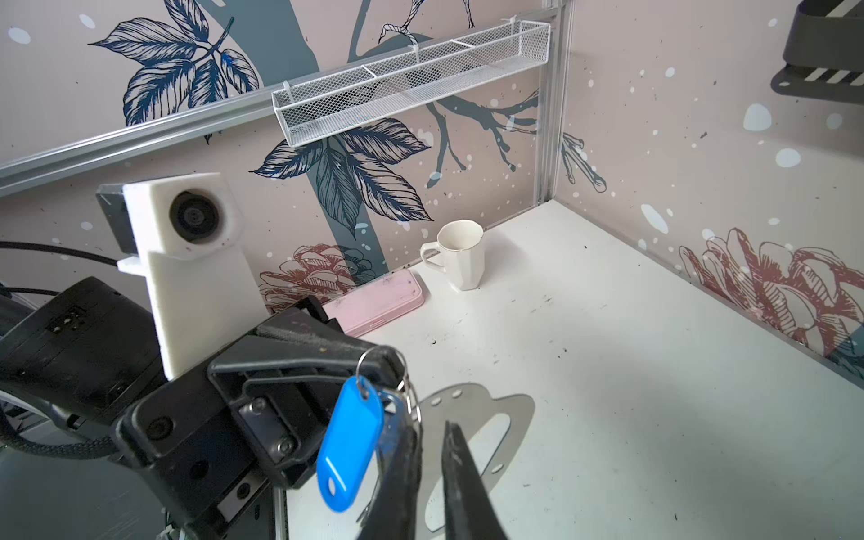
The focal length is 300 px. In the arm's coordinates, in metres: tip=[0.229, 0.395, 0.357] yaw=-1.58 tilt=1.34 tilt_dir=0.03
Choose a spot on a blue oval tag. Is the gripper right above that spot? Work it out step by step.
Blue oval tag: pixel (355, 426)
Spot straight below the gripper: below the picture
Error right in the picture ≈ -0.024 m
Error up in the picture ≈ 0.006 m
Picture right, in the arm's axes = (cos(yaw), sin(yaw)) = (cos(-1.58), sin(-1.58)) = (-0.009, -1.000)
Picture up, in the arm's axes = (-sin(yaw), cos(yaw)) = (1.000, -0.009)
Move = error right * picture right + error up * picture up = -0.024 * (-0.009, -1.000) + 0.006 * (1.000, -0.009) = (0.006, 0.024) m
Target = tip + move = (0.229, 0.395) + (0.006, 0.024) = (0.235, 0.419) m
Distance to move = sqrt(0.006^2 + 0.024^2) = 0.025 m
Lined up (within 0.02 m)? 0.025 >= 0.02, so no
